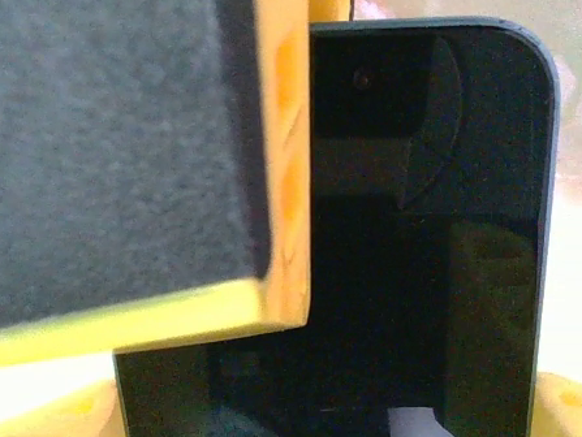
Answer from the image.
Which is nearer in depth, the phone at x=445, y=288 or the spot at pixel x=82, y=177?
spot at pixel x=82, y=177
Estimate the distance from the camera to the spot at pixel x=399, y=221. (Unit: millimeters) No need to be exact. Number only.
79
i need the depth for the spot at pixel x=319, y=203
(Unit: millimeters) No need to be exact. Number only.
79
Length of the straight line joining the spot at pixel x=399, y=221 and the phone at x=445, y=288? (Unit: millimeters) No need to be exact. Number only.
14
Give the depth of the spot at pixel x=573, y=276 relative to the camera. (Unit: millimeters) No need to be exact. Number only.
166
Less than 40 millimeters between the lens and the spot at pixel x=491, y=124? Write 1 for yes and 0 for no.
0
